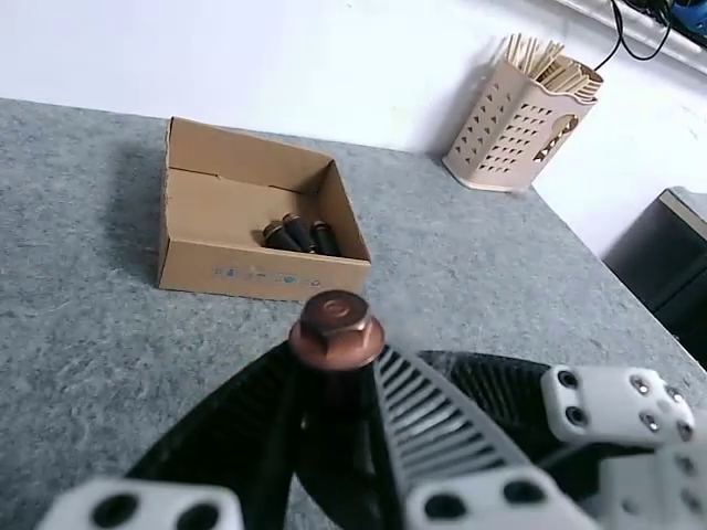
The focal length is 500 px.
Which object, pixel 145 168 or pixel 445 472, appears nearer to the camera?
pixel 445 472

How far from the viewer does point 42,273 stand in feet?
1.034

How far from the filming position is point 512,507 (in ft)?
0.228

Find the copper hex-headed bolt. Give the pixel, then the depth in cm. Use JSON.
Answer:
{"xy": [336, 328], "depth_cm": 11.7}

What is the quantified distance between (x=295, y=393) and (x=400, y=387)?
2.3cm

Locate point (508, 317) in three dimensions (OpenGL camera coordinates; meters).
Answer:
(0.147, -0.051, -0.472)

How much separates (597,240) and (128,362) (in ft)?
3.100

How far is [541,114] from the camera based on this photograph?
60.3 cm

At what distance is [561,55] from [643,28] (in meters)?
0.122

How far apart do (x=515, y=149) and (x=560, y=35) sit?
14.9cm

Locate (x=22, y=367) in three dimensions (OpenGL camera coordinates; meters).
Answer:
(-0.180, -0.056, -0.272)

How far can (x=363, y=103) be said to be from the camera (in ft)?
1.900

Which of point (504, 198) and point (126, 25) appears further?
point (504, 198)

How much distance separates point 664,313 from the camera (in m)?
1.111

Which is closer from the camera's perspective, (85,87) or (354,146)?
(85,87)

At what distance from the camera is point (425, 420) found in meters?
0.094

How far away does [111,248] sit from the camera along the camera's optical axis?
0.348 m

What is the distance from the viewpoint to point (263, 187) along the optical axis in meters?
0.463
